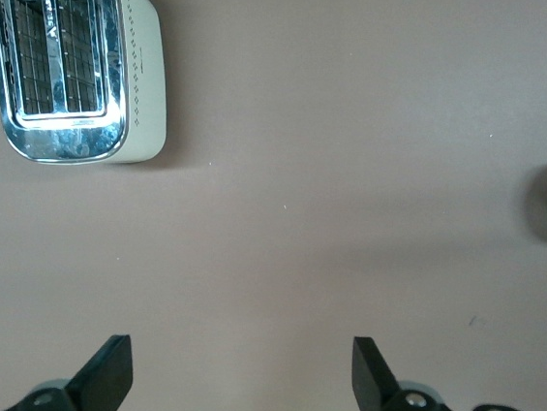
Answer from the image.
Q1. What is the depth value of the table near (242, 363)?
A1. 645 millimetres

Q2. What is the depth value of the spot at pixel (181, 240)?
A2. 622 millimetres

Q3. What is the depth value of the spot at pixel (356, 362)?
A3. 141 millimetres

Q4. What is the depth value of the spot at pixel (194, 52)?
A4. 587 millimetres

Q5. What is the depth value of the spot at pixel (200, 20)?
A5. 582 millimetres

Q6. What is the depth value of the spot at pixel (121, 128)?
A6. 431 millimetres

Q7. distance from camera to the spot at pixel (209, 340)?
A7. 641 millimetres

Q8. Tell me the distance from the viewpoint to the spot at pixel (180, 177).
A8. 609 millimetres

